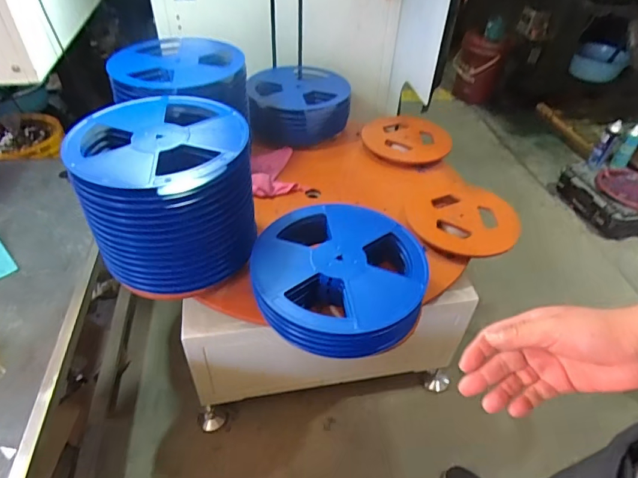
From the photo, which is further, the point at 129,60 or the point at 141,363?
the point at 141,363

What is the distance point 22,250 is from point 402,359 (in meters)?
0.994

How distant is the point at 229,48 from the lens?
1.139 metres

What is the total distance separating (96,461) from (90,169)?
0.855m

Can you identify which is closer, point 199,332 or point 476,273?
point 199,332

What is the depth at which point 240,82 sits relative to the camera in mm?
1104

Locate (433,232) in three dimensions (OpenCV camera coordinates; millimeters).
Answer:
(278, -17, 1050)

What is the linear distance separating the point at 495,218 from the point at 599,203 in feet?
4.243

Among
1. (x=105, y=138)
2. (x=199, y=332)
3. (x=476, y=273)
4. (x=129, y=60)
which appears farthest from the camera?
(x=476, y=273)

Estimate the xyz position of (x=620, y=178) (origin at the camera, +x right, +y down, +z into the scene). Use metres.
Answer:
(1.458, -0.292, 2.100)

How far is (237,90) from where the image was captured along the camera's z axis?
111.3 centimetres

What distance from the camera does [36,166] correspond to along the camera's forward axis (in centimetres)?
131.4

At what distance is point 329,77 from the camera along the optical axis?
57.39 inches

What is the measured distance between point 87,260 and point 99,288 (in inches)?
20.60

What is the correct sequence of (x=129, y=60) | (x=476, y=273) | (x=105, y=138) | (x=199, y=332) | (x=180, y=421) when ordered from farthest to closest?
1. (x=476, y=273)
2. (x=180, y=421)
3. (x=129, y=60)
4. (x=199, y=332)
5. (x=105, y=138)

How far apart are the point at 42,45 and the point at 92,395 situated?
0.901 metres

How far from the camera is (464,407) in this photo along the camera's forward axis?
4.167 ft

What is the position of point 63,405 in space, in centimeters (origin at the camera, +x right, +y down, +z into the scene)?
(-66.9, 43.8, 113.8)

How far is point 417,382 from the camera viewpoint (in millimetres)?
1319

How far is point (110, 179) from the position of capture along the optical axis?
70.2 centimetres

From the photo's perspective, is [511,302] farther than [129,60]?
Yes

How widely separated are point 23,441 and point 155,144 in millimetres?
554

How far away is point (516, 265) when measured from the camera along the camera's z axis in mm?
1815
